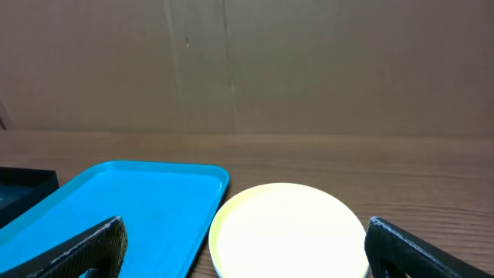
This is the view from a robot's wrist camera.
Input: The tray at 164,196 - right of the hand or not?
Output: No.
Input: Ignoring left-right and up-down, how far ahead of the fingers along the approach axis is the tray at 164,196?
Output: It's 27.2 cm.
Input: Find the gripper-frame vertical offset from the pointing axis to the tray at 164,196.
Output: Move 19.5 cm down.
